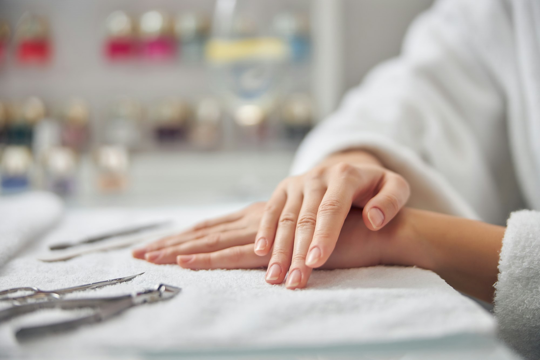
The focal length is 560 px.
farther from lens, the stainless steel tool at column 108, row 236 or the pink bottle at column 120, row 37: pink bottle
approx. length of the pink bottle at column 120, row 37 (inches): 2.6
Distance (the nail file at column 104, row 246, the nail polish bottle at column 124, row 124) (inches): 17.1
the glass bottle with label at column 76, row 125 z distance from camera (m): 0.746
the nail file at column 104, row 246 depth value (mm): 352
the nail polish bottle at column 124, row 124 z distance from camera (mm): 759
